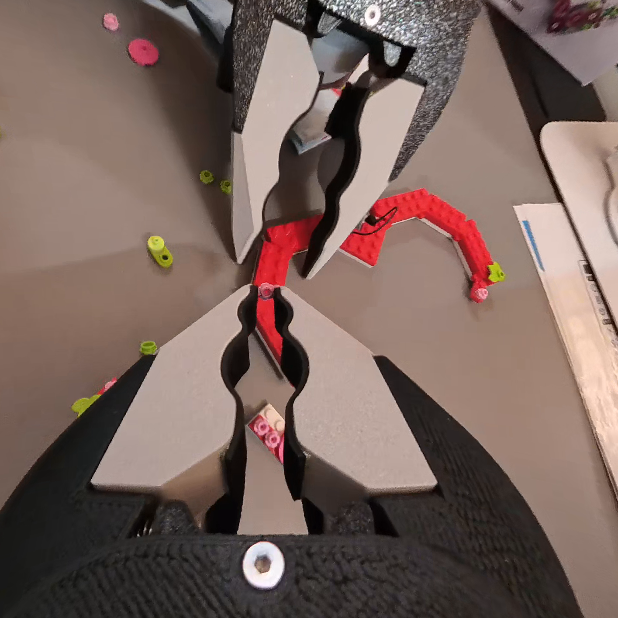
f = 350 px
I want to know how far pixel (503, 350) is from the camera. Report lengths in millimeters. Leave out the unit.
Answer: 261
Distance of pixel (479, 57) from the lens? Report lengths in millimeters. Leave out the unit.
Answer: 341
Does pixel (250, 116) appear closer to the camera than pixel (412, 256) in this picture? Return a boolean.
Answer: True
How far back from the lens is pixel (607, 146)? Report lengths in millimeters. Leave out the unit.
Answer: 386
What's the camera depth reading for pixel (221, 199)? Report lengths in millimeters. Leave out the unit.
Answer: 197
How far from the camera would you say pixel (333, 376) is? Report lengths in millimeters. Leave out the unit.
Answer: 90
Distance from pixel (479, 57) to pixel (250, 116)? Report lengths in millimeters. Leave out the unit.
Answer: 297
